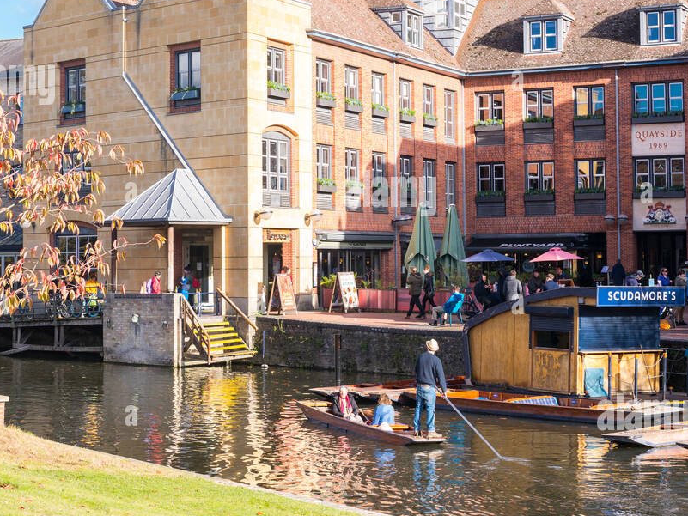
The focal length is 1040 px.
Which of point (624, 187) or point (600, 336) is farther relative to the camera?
point (624, 187)

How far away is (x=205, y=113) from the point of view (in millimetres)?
38239

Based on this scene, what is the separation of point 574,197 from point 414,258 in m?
11.8

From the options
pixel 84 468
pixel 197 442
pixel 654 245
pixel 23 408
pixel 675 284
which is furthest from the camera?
pixel 654 245

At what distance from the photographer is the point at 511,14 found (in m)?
49.1

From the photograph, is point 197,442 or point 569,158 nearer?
point 197,442

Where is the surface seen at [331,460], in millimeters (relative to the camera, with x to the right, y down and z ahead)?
(-209, 3606, 18682)

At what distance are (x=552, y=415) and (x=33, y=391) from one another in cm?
1459

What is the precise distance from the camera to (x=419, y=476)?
56.4ft

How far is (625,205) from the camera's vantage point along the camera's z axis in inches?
1726

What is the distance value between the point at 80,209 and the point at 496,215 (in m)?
35.0

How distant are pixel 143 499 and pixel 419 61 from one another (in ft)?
110

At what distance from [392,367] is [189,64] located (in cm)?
1481

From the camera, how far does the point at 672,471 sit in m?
17.5

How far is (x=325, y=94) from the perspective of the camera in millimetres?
40148

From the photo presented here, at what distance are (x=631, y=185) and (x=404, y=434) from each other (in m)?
27.2

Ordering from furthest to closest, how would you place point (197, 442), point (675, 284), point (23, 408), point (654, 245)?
1. point (654, 245)
2. point (675, 284)
3. point (23, 408)
4. point (197, 442)

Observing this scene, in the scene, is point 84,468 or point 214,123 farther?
point 214,123

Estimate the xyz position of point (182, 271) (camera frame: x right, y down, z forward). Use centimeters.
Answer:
(-609, 51, 3977)

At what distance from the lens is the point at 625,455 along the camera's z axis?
19.0 meters

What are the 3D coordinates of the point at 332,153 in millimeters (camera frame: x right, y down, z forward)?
(-432, -4104, 40785)

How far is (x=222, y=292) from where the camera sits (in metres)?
37.6

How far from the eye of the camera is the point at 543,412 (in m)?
22.6
